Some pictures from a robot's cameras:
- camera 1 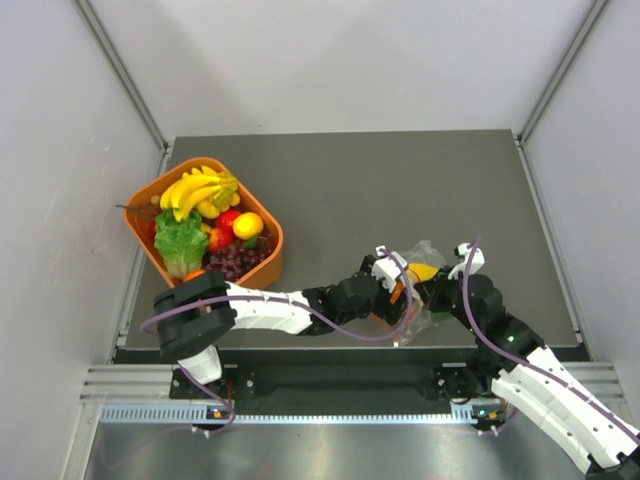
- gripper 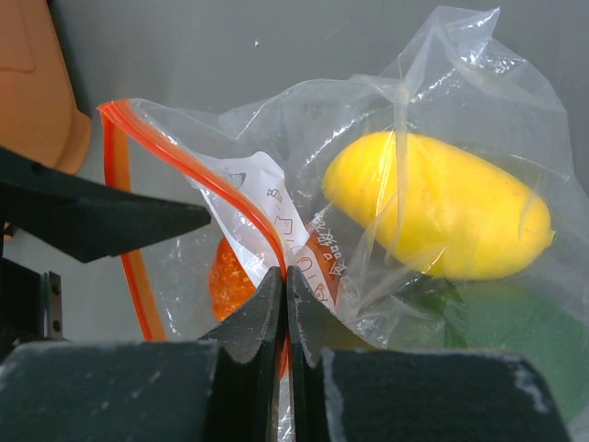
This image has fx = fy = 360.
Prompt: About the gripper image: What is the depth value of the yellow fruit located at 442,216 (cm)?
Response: 17.0 cm

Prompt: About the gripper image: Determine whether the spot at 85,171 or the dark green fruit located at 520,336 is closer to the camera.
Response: the dark green fruit located at 520,336

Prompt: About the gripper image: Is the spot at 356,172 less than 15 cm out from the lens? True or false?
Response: false

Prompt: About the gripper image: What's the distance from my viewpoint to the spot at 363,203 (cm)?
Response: 19.2 cm

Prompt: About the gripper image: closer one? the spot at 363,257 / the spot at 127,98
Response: the spot at 363,257

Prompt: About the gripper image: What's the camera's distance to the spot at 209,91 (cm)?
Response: 32.8 cm

